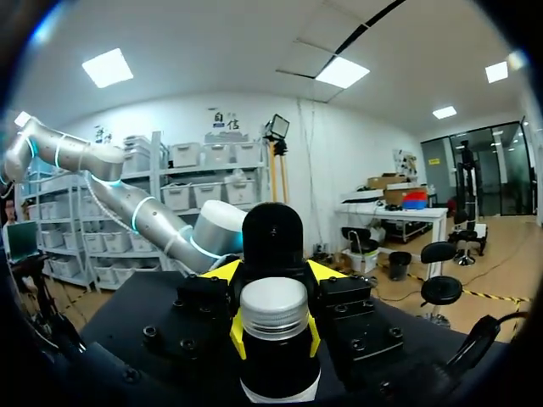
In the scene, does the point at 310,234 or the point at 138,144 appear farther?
the point at 310,234

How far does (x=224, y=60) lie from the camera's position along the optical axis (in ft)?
4.875

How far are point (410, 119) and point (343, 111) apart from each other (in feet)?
6.182

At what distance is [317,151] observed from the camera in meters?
2.544

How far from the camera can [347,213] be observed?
2.091 m

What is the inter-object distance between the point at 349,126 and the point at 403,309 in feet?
9.378

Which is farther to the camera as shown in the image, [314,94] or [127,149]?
[314,94]

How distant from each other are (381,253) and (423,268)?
2.460 ft

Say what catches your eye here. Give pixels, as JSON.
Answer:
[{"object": "bottle cap", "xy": [274, 307]}]

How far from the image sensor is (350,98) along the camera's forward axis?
244.8 centimetres

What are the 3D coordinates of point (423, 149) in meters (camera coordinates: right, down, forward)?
(4.149, -1.529, 3.589)

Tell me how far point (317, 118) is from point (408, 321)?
9.430 feet

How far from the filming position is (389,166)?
10.061ft

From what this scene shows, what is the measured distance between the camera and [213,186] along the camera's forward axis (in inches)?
62.48

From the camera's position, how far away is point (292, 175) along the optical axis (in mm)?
2407

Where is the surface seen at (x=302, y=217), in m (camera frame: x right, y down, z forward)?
(0.357, 0.186, 2.437)

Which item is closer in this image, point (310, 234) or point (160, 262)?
point (160, 262)

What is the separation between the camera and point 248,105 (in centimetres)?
223.1
